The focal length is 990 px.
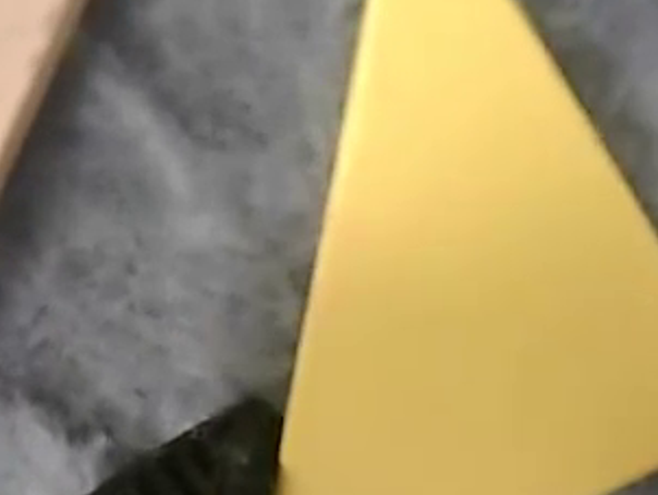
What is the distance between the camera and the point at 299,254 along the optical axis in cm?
22.5

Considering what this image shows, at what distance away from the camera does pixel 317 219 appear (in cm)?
22.1

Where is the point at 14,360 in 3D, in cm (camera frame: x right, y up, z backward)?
(-7.7, -2.8, -24.0)

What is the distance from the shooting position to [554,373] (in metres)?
0.216

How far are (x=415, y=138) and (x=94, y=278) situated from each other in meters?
0.083

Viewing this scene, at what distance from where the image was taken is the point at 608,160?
0.202 m

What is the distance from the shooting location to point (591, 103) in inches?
8.10

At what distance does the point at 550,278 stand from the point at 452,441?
0.042 m

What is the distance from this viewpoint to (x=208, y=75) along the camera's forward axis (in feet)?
0.680

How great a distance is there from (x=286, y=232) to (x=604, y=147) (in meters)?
0.070

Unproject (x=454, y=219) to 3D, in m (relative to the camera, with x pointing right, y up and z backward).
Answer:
(0.026, 0.006, -0.204)

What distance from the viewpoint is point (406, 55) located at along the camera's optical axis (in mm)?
192

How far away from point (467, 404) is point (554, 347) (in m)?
0.023

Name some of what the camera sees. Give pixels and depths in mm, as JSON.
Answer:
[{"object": "yellow triangle", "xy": [495, 323], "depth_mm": 213}]

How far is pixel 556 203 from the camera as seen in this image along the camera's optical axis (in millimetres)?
205
